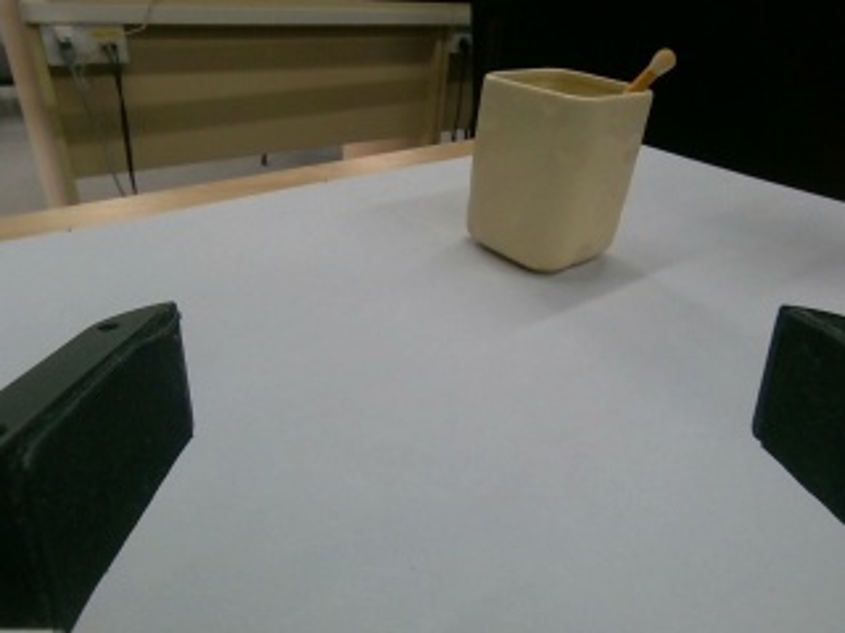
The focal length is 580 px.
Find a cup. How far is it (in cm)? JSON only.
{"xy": [561, 117], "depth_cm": 31.8}
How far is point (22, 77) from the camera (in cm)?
144.1
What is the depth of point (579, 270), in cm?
38.5
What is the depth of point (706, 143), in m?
1.025
